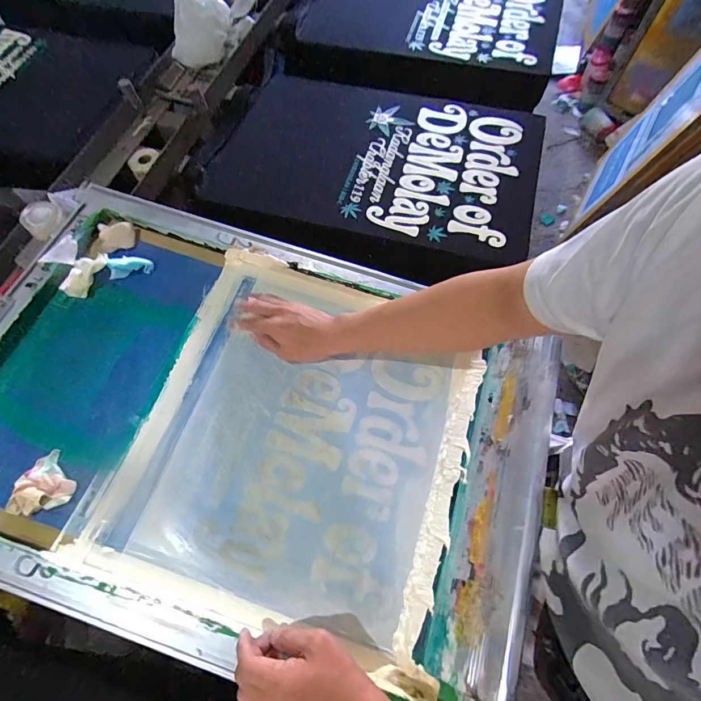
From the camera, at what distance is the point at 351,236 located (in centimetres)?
75.0

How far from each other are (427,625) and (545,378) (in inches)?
12.49

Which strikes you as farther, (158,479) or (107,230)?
(107,230)

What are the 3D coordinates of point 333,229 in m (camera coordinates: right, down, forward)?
(-0.032, -0.227, 0.749)

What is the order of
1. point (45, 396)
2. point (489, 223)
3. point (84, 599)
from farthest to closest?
point (489, 223) → point (45, 396) → point (84, 599)

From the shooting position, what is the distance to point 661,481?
275 mm

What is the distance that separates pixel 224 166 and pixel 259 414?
54.2 centimetres

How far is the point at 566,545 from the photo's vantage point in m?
0.423

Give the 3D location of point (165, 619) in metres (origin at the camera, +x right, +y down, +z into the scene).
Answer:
(-0.198, 0.288, 0.428)

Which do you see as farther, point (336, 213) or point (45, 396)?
point (336, 213)

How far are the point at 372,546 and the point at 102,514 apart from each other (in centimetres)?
33.2

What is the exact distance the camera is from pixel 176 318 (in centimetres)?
60.9

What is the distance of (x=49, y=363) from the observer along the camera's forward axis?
564mm

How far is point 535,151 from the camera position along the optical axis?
81.8 cm

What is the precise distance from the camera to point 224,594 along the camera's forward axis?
461 mm

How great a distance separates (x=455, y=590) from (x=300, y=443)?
0.247 m

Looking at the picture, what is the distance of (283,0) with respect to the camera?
110.0cm

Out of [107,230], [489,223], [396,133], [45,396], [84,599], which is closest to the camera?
[84,599]

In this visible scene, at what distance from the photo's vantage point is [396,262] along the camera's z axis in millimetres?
773

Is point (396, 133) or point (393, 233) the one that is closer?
point (393, 233)

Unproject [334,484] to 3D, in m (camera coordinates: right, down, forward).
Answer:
(-0.020, 0.172, 0.514)

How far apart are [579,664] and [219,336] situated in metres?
0.563

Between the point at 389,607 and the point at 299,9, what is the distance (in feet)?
4.779
